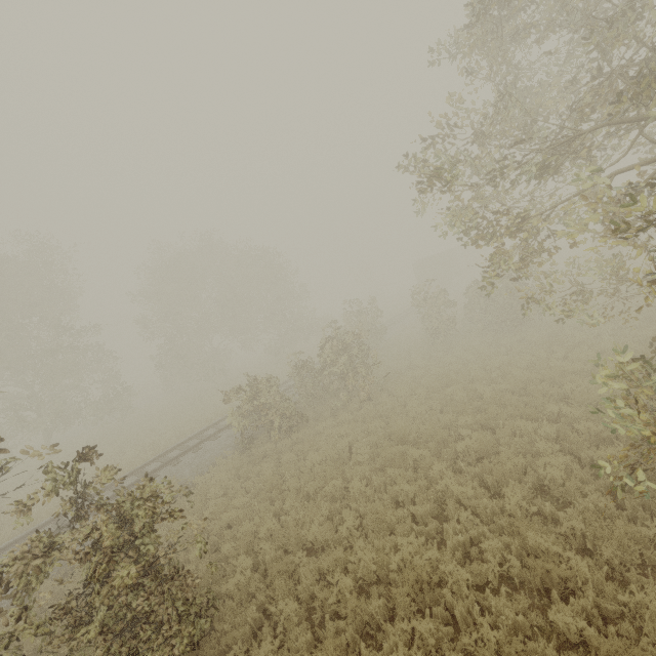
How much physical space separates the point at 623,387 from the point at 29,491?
26.7 meters

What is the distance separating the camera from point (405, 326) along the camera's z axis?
2886cm

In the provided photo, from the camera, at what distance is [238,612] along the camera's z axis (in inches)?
259

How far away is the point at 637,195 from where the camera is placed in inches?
233

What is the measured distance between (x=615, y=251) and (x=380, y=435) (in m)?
25.3

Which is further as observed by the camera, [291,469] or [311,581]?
[291,469]

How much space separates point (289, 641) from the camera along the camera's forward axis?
5.65 metres

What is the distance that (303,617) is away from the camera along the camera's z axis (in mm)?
6359

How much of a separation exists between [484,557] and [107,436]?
2843 centimetres

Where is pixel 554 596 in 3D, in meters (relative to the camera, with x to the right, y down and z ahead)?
(3.57, 4.23, 5.18)

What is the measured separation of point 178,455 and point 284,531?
920 cm

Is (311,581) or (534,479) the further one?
(534,479)

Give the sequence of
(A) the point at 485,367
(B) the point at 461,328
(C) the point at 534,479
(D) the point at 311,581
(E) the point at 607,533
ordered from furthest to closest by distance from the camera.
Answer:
(B) the point at 461,328
(A) the point at 485,367
(C) the point at 534,479
(D) the point at 311,581
(E) the point at 607,533

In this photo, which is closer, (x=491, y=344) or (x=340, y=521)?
(x=340, y=521)

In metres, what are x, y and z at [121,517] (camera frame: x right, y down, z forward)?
(-3.67, 3.36, 5.84)

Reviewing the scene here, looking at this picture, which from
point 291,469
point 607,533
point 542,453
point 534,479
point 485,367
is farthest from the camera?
point 485,367

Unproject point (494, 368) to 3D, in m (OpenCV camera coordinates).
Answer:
(7.28, 1.77, 14.34)

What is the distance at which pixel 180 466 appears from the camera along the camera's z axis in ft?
47.2

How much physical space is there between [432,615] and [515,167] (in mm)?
8939

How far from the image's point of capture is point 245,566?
761 centimetres

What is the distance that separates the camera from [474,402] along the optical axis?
39.2 feet
